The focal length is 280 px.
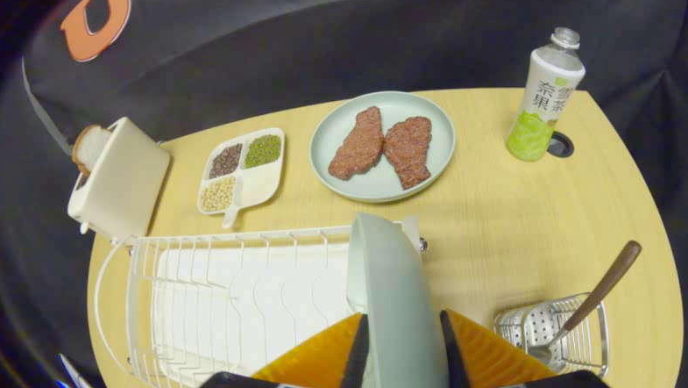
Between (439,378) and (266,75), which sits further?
(266,75)

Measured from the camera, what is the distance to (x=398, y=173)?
36.0cm

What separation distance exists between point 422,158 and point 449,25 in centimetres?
32.5

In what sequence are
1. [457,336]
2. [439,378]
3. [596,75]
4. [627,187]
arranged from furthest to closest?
1. [596,75]
2. [627,187]
3. [457,336]
4. [439,378]

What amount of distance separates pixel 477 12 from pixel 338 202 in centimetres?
46.3

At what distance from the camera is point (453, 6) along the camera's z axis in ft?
1.214

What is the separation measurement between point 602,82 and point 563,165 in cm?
42.1

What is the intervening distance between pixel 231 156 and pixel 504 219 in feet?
1.525

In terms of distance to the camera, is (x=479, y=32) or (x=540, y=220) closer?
(x=540, y=220)

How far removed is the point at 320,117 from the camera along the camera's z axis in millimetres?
504

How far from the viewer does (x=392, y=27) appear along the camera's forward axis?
1.421 ft

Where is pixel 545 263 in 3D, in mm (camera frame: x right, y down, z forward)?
(229, 94, 257)

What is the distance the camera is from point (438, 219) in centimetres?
33.1

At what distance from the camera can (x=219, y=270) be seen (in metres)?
0.373

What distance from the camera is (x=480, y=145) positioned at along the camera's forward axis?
371mm

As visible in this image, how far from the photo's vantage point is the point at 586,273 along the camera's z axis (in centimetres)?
23.0

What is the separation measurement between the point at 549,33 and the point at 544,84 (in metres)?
0.350

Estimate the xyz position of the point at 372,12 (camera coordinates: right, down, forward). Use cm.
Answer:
(2.6, -37.4, 40.6)

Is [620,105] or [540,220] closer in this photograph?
[540,220]

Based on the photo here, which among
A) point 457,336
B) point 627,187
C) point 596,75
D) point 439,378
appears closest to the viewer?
point 439,378

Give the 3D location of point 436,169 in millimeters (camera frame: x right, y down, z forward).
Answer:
(119, -37, 350)

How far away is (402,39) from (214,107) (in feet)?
1.520

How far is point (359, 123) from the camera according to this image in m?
0.428
